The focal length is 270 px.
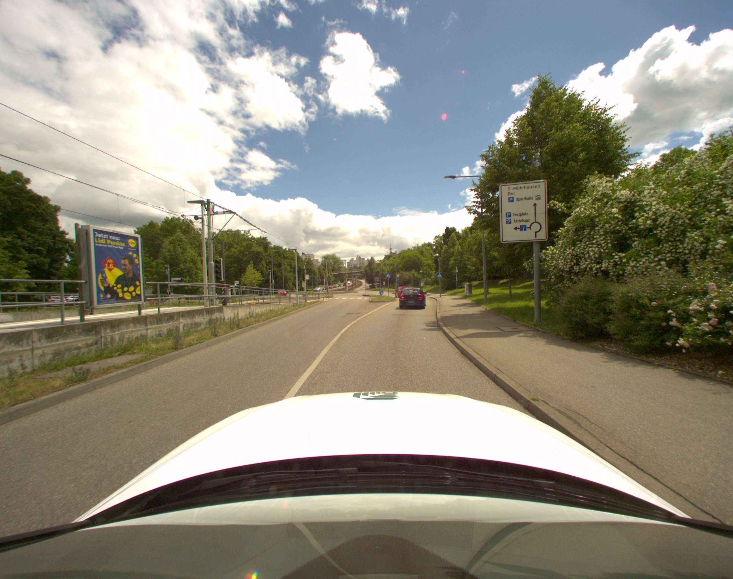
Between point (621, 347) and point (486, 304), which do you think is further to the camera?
point (486, 304)

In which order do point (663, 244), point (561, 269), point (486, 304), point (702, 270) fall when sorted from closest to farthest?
point (702, 270), point (663, 244), point (561, 269), point (486, 304)

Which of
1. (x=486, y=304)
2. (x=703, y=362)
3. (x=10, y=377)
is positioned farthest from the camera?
(x=486, y=304)

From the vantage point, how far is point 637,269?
234 inches

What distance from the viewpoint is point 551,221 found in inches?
420

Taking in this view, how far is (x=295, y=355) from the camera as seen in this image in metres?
6.25

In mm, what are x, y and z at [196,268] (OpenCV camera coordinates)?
(-22591, -2431, 35389)

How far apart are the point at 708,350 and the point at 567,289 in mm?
2513

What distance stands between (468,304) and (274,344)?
14198mm

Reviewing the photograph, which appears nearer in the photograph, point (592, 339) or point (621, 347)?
point (621, 347)

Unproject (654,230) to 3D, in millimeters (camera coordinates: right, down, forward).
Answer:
(6198, -1231, 6001)

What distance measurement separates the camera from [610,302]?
5.65 metres

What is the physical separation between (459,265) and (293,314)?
87.9 ft

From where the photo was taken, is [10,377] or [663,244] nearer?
[10,377]

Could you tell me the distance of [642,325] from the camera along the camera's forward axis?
194 inches

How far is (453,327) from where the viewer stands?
9.13 m

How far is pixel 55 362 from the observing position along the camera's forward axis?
5.28m

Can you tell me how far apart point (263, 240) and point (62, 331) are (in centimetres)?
7448

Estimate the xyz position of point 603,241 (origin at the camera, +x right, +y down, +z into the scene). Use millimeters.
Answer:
(5564, -1108, 6589)

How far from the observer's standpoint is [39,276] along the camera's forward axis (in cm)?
2362

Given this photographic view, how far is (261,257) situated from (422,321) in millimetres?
59387

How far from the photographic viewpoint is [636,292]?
4972 mm

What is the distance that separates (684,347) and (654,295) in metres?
0.93
